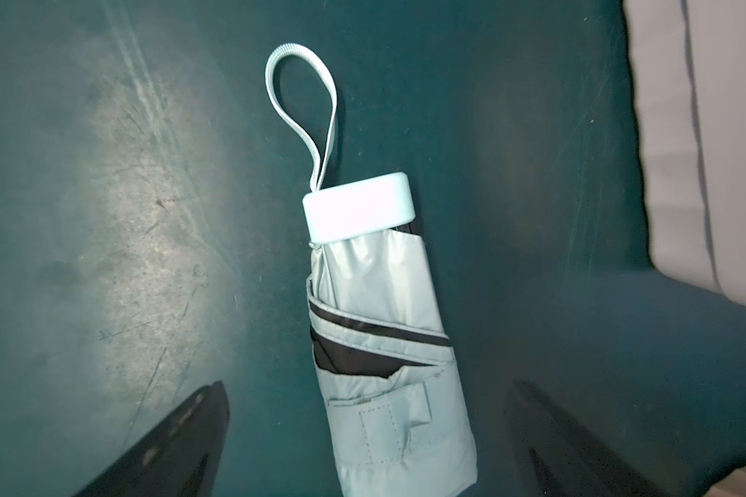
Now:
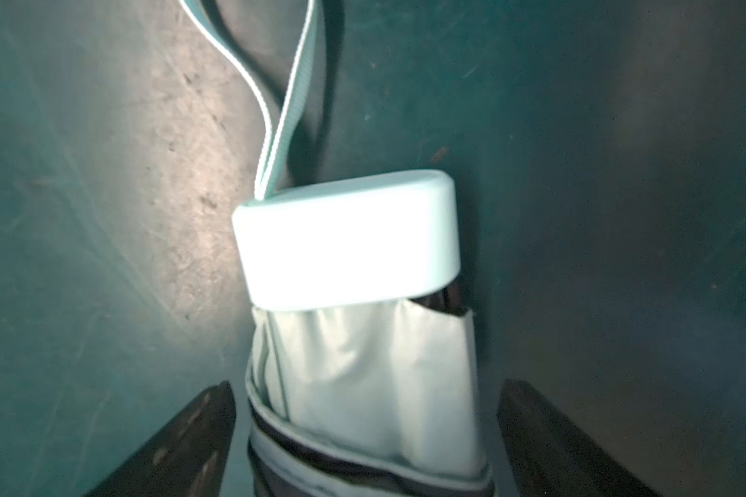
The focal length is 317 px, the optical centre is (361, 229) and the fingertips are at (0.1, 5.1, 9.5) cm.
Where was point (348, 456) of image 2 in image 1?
[372, 321]
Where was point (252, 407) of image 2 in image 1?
[313, 306]
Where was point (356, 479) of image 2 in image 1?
[378, 332]
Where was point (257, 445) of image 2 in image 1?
[321, 327]
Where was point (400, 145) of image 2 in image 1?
[377, 166]
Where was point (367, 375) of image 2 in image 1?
[377, 273]
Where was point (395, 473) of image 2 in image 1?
[398, 328]
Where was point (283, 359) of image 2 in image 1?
[334, 270]
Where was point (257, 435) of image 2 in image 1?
[321, 320]
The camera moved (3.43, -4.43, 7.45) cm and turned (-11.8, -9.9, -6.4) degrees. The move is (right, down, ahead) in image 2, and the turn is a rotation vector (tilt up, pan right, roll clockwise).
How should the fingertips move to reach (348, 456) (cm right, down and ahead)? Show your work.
Same point in image 1: (372, 321)
Lens distortion: small
Corrected for the turn = (372, 321) rotated by (11.8, 9.9, 6.4) degrees = (420, 258)
Shift in y = 258 - 456 = -198 px
Pixels from centre = 258 - 229 = 29 px
Depth = (focal length × move down - pixels from centre × move ahead) / shift = (317 × (-4.43) - 29 × 7.45) / (-198) = (-1404.31 - 216.05) / (-198) = -1620.36 / (-198) = 8.2 cm
Right of the camera ≈ -0.3 cm
Down from the camera ≈ 5.5 cm
Offset = (right, down, depth) - fingertips = (-0.3, 5.5, 8.2) - (0.1, 5.1, 9.5) = (-0.4, 0.4, -1.3) cm
Between the fingers? yes
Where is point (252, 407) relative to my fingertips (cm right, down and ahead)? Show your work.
Same point in image 1: (313, 306)
Lens distortion: small
Corrected for the turn = (313, 306) rotated by (11.8, 9.9, 6.4) degrees = (364, 236)
Shift in y = 236 - 407 = -171 px
Pixels from centre = 236 - 229 = 7 px
Depth = (focal length × move down - pixels from centre × move ahead) / shift = (317 × (-4.43) - 7 × 7.45) / (-171) = (-1404.31 - 52.15) / (-171) = -1456.46 / (-171) = 8.5 cm
Right of the camera ≈ -2.9 cm
Down from the camera ≈ 4.4 cm
Offset = (right, down, depth) - fingertips = (-2.9, 4.4, 8.5) - (0.1, 5.1, 9.5) = (-3.0, -0.7, -1.0) cm
Between the fingers? maybe
